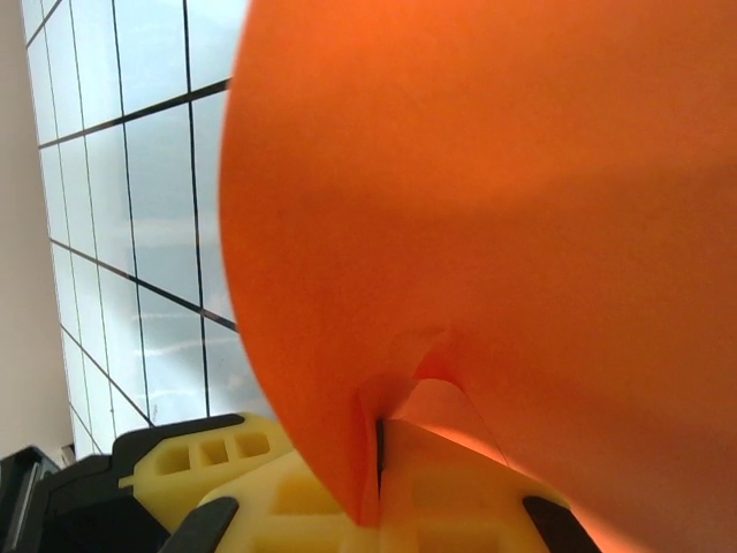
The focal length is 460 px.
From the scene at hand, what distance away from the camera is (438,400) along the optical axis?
0.349ft

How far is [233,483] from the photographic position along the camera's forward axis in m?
0.068

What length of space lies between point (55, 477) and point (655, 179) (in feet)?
0.534

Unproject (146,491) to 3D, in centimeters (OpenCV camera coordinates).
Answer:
(-6.0, 5.7, 12.2)

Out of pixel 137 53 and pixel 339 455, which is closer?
pixel 339 455

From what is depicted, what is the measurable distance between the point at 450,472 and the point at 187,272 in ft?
0.643

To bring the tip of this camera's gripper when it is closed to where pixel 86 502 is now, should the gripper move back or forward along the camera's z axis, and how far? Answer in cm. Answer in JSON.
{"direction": "forward", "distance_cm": 2.6}

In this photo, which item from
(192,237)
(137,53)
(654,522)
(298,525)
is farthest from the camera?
(137,53)

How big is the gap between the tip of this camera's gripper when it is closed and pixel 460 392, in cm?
2.3

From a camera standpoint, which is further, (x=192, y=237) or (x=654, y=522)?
(x=192, y=237)

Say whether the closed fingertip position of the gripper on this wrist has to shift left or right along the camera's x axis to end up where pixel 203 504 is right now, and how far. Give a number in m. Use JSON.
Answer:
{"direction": "left", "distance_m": 0.025}

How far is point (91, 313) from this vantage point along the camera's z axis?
0.403m

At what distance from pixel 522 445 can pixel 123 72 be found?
0.290 m

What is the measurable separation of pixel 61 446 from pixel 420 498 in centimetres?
76.2

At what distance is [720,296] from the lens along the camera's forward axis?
0.068 m

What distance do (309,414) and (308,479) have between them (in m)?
0.013

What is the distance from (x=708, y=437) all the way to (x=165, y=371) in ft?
0.897

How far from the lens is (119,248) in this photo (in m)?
0.315

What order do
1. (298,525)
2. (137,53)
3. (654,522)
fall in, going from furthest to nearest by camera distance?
(137,53) > (654,522) > (298,525)

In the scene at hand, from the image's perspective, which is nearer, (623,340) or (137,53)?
(623,340)

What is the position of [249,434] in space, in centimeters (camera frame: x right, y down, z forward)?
(-3.7, 4.8, 14.2)

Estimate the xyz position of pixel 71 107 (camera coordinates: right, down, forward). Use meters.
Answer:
(-0.240, -0.141, 0.365)

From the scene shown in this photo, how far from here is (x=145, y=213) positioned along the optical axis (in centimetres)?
26.7

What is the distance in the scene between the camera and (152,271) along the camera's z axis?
0.270 m

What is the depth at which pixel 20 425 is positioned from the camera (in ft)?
1.994

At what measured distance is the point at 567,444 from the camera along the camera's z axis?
0.088 meters

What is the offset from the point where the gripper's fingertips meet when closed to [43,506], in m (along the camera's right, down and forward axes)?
(-0.089, 0.026, 0.028)
